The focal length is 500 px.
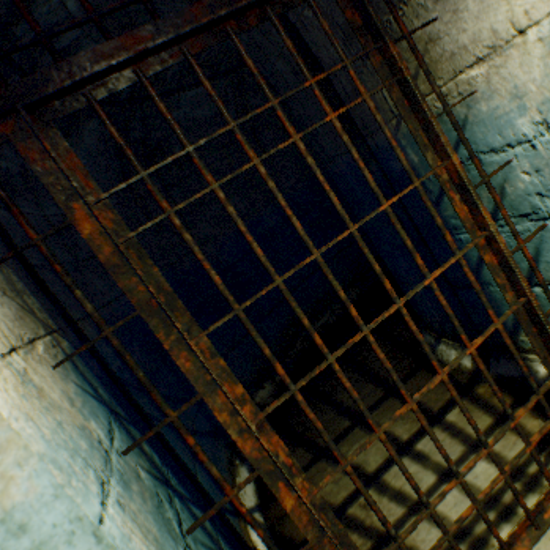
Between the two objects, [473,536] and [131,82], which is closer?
[131,82]

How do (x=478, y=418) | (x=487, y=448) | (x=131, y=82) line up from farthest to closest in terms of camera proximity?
(x=478, y=418), (x=487, y=448), (x=131, y=82)

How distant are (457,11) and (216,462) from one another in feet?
9.67

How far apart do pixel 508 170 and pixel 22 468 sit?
6.12 ft

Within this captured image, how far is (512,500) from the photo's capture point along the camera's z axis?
2008mm

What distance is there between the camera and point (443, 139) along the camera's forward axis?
5.75ft

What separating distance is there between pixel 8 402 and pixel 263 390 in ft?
13.5

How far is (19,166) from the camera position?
3311 mm

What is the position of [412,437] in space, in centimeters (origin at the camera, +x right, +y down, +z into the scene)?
(82, 95, 288)

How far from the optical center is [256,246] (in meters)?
1.53

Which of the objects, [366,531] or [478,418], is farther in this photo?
[478,418]

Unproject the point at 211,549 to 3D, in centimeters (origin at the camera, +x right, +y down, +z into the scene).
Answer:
(-19, 90, 170)

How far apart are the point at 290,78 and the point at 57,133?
189 cm

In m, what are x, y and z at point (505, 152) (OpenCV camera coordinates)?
(0.92, -0.49, 1.89)

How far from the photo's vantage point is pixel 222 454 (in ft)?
12.2

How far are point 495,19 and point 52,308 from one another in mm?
2004

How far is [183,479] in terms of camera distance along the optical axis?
222 cm

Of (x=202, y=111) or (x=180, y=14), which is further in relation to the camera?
(x=202, y=111)

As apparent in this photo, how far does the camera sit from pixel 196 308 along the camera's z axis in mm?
4789

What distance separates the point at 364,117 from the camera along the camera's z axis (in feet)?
8.44

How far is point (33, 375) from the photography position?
1.20 metres

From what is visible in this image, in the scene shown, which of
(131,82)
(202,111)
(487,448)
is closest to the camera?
(131,82)

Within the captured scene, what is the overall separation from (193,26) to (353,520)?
2340 millimetres
